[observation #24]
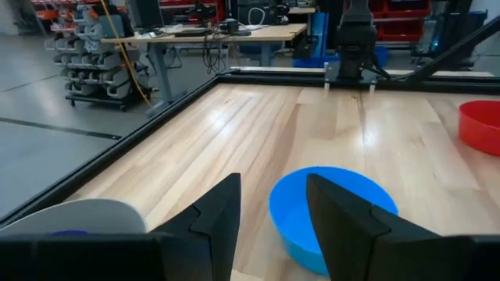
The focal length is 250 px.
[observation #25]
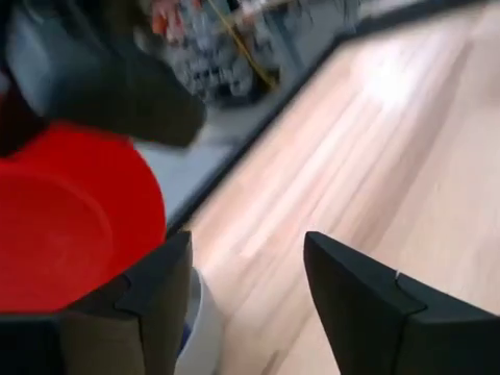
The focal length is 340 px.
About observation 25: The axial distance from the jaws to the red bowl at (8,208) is 7 cm.
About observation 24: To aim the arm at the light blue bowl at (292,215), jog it 4 cm right and 12 cm down.
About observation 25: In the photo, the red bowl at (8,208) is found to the left of the gripper.
